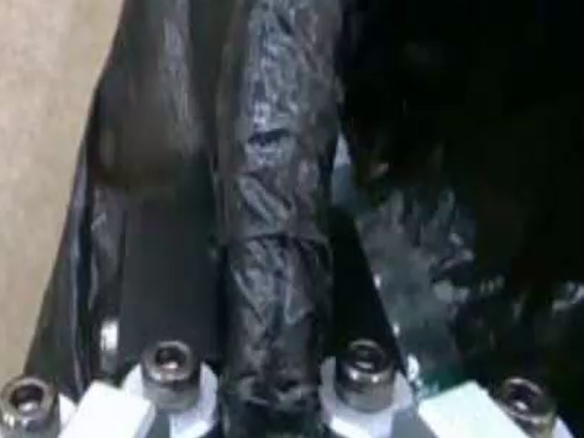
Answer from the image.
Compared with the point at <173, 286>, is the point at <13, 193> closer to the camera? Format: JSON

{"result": false}

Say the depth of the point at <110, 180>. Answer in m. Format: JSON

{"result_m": 0.131}

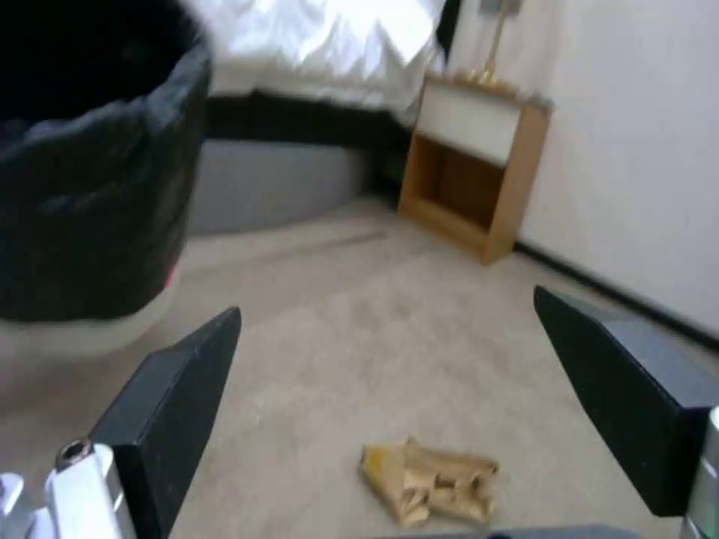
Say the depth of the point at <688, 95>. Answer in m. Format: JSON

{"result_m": 1.160}

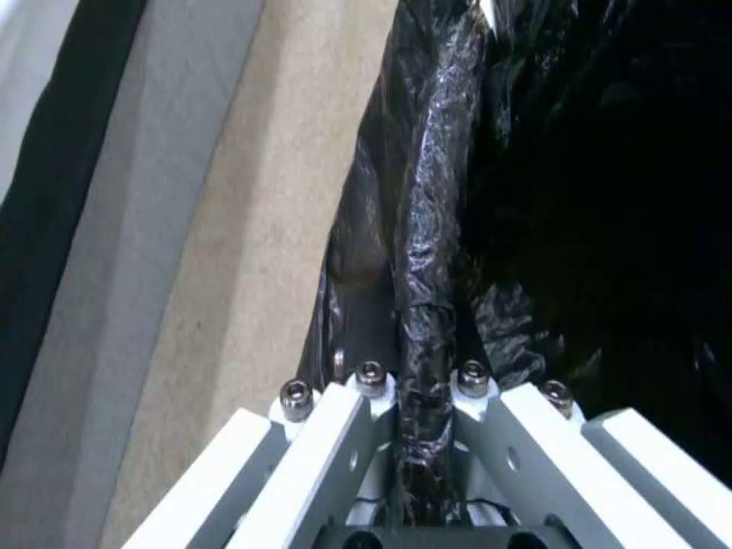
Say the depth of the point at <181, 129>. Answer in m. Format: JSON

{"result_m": 0.508}

